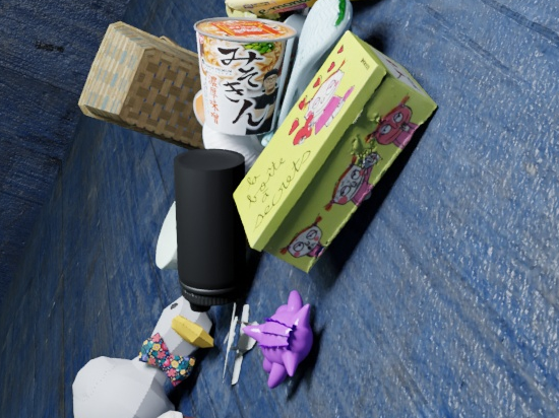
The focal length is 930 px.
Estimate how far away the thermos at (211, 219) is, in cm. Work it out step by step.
Opposite edges: (209, 148), (213, 305)
Actual size parallel to the image plane ≈ 19.2 cm
Size in the image = √((213 - 209)² + (305 - 148)²) = 157 px
Depth = focal length × actual size / size in the image = 930 × 19.2 / 157 = 113.7 cm
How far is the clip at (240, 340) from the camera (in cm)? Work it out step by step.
Opposite edges: (244, 303), (235, 385)
Actual size parallel to the image plane ≈ 9.8 cm
Size in the image = √((244 - 235)² + (385 - 303)²) = 82 px
Depth = focal length × actual size / size in the image = 930 × 9.8 / 82 = 111.1 cm
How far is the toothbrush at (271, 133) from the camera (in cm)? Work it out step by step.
Opposite edges: (278, 113), (261, 145)
Actual size parallel to the image plane ≈ 4.6 cm
Size in the image = √((278 - 261)² + (145 - 113)²) = 36 px
Depth = focal length × actual size / size in the image = 930 × 4.6 / 36 = 118.8 cm
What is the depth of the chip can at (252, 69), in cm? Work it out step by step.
Opposite edges: (245, 17), (245, 135)
Actual size parallel to the image plane ≈ 15.8 cm
Size in the image = 135 - 17 = 118 px
Depth = focal length × actual size / size in the image = 930 × 15.8 / 118 = 124.5 cm
